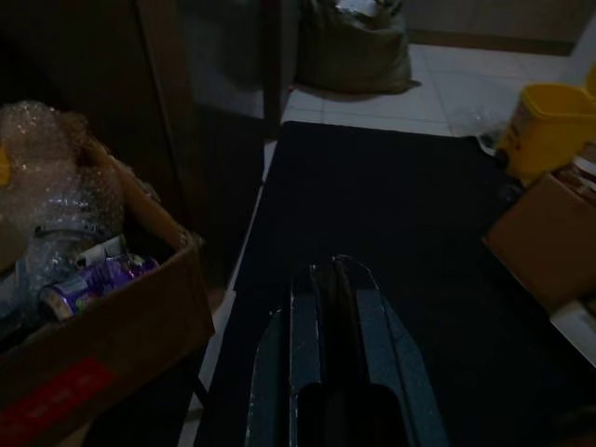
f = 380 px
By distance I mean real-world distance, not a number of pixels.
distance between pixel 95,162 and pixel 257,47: 58.4 centimetres
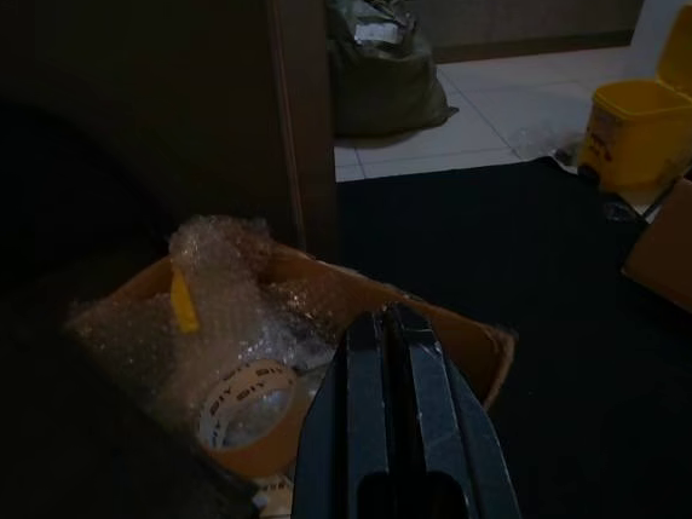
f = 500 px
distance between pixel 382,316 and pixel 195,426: 30.1 centimetres
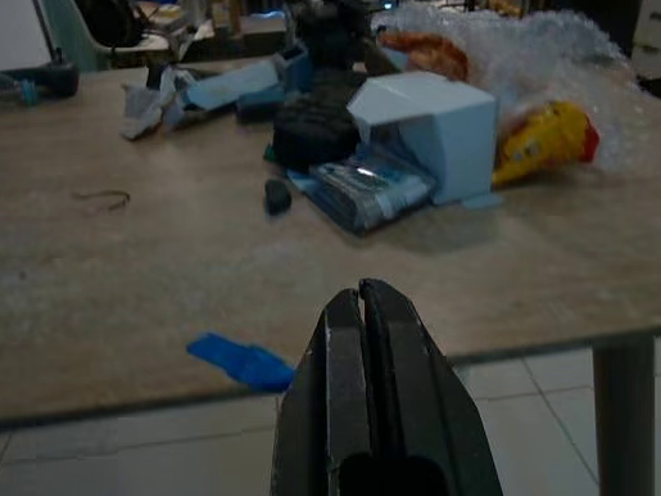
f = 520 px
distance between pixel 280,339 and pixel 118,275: 11.2 centimetres
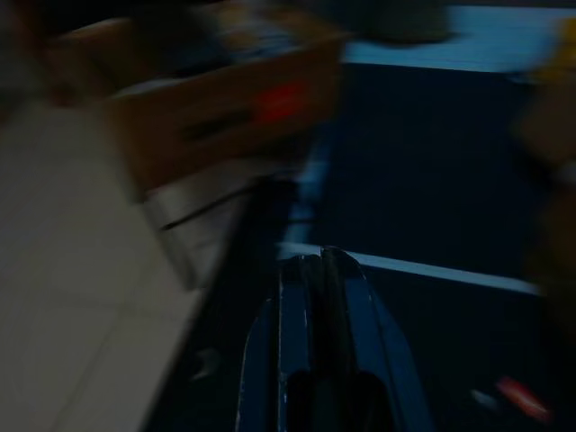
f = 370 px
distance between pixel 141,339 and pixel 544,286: 97.4 centimetres
